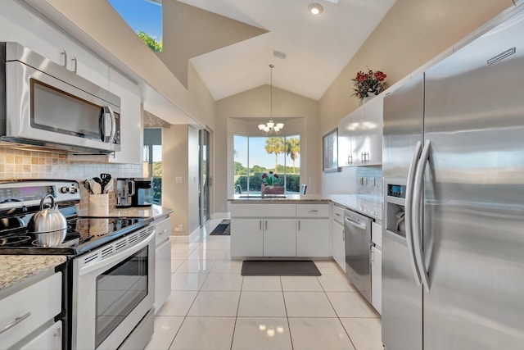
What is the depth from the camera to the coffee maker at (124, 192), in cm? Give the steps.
Opposite edges: (125, 178), (125, 207)
Physical size across the line of sight ≈ 31.4 cm
Size in the image = 207 - 178 = 29 px
Focal length ≈ 260 px
Depth = focal length · physical size / size in the image = 260 · 31.4 / 29 = 281.5 cm
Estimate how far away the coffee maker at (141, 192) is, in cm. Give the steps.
Opposite edges: (142, 177), (142, 207)
Physical size across the line of sight ≈ 31.7 cm
Size in the image = 207 - 177 = 30 px
Depth = focal length · physical size / size in the image = 260 · 31.7 / 30 = 274.7 cm
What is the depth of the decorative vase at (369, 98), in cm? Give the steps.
Opposite edges: (360, 102), (374, 92)
Physical size across the line of sight ≈ 20.5 cm
Size in the image = √((374 - 360)² + (102 - 92)²) = 17 px
Depth = focal length · physical size / size in the image = 260 · 20.5 / 17 = 313.5 cm
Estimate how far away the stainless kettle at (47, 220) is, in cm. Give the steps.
Opposite edges: (48, 194), (48, 247)
Physical size across the line of sight ≈ 29.3 cm
Size in the image = 247 - 194 = 53 px
Depth = focal length · physical size / size in the image = 260 · 29.3 / 53 = 143.7 cm
